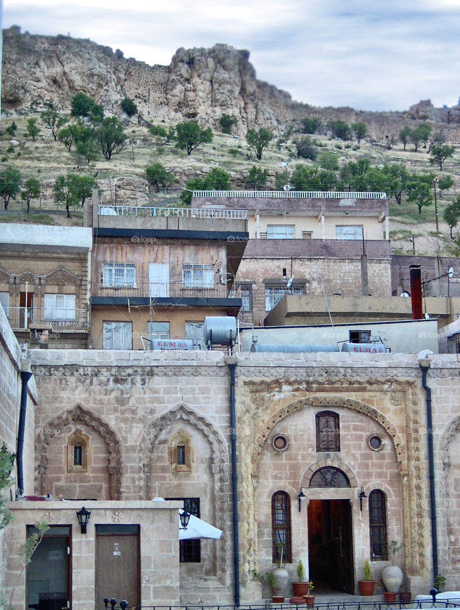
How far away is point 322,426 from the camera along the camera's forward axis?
29.1 meters

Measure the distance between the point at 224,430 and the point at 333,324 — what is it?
830 centimetres

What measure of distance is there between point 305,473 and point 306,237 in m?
30.6

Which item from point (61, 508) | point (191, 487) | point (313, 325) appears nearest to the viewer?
point (61, 508)

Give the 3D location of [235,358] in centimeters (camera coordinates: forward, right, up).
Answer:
(2819, 17, -163)

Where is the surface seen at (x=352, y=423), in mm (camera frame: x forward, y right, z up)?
(29172, 3888, -3744)

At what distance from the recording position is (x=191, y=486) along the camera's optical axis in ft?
90.8

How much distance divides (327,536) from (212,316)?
8.73 metres

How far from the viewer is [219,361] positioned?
1115 inches

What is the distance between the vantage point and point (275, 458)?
28.6 m

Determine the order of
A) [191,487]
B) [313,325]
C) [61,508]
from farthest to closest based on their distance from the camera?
[313,325] → [191,487] → [61,508]

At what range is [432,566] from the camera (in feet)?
91.1

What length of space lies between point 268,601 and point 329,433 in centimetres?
545

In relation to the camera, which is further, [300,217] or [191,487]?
[300,217]

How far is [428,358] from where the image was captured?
95.6ft

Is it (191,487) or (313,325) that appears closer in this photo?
(191,487)

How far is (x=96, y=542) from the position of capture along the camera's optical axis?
2211cm

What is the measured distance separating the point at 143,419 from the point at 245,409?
3.12 meters

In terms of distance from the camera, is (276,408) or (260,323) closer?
(276,408)

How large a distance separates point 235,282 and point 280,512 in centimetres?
2330

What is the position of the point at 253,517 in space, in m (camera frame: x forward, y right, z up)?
(27.62, 0.71, -6.36)

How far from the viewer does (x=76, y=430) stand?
2755 centimetres

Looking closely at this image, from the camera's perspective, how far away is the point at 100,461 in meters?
27.5
